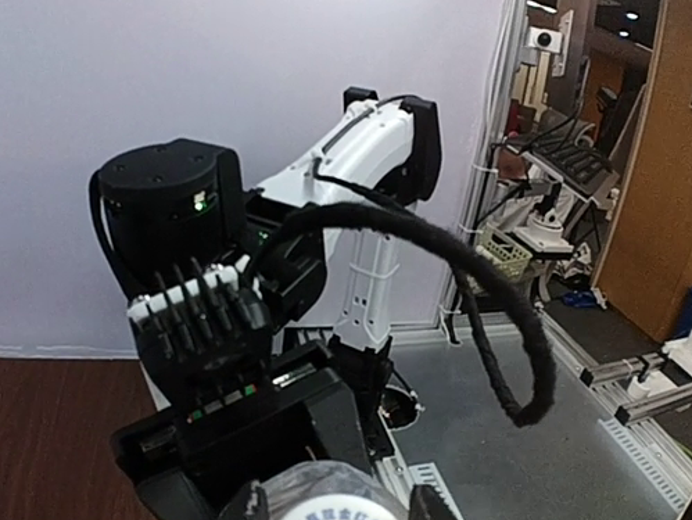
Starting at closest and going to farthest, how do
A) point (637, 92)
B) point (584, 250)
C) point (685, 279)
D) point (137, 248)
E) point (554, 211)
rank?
1. point (137, 248)
2. point (554, 211)
3. point (685, 279)
4. point (637, 92)
5. point (584, 250)

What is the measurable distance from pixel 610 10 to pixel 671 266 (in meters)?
2.646

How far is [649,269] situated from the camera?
2.446 m

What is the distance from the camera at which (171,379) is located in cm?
11.1

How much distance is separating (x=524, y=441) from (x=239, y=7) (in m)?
0.760

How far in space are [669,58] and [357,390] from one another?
9.288 feet

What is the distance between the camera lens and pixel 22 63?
51.5 cm

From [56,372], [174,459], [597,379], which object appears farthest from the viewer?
[597,379]

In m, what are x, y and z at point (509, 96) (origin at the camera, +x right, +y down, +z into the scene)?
(0.274, -0.273, 0.718)

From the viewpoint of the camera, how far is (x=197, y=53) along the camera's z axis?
1.927ft

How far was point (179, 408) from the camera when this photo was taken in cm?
15.6

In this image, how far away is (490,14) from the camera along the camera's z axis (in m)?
0.665

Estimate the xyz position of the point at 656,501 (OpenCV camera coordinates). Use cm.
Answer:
(46.7, 35.8, 52.9)

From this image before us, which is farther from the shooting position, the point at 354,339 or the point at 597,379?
the point at 597,379

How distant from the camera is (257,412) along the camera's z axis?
0.543 ft

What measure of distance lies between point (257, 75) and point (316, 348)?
1.764 feet

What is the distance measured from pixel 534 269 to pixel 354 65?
835 millimetres

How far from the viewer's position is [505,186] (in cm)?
80.2

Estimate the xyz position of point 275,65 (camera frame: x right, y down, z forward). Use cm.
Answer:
(-10.0, -27.8, 62.5)

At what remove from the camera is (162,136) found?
2.048ft

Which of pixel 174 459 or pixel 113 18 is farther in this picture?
pixel 113 18

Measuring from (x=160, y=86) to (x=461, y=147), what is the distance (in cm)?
48.7

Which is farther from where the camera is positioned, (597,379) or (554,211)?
(554,211)
